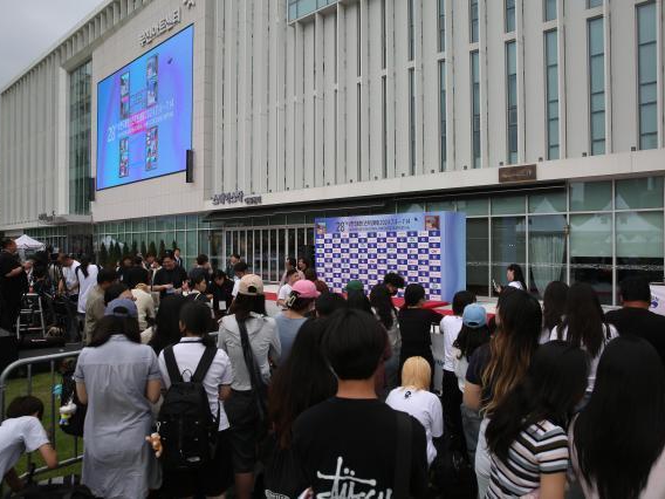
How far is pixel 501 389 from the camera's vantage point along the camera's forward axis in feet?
9.17

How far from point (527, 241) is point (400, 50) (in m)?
8.42

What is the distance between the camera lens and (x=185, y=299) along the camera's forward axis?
178 inches

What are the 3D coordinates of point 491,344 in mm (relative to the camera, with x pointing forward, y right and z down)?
(3103, 980, 589)

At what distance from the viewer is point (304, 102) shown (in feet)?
73.4

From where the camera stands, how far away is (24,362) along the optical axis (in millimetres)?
4800

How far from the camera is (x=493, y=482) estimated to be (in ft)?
7.57

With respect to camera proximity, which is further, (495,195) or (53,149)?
(53,149)

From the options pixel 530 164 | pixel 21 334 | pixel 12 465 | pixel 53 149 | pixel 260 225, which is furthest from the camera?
pixel 53 149

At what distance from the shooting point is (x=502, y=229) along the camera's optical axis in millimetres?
15906

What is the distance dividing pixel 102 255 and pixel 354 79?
2509 centimetres

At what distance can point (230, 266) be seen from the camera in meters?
26.0

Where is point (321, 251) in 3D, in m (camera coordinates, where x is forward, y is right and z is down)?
(16.86, -0.36, 0.06)

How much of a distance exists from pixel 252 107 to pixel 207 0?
23.7 ft

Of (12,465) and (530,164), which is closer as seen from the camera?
(12,465)

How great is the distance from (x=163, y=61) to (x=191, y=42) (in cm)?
345

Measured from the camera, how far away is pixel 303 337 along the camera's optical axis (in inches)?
104

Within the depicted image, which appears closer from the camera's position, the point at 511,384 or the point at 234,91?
the point at 511,384

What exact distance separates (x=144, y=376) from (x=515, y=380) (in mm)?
2403

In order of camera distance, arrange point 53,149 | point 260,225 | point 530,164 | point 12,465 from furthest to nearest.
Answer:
point 53,149, point 260,225, point 530,164, point 12,465

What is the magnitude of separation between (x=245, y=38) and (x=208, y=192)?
8210mm

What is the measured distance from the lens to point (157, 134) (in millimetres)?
31575

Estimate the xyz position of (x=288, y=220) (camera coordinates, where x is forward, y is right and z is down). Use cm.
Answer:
(2332, -200, -131)
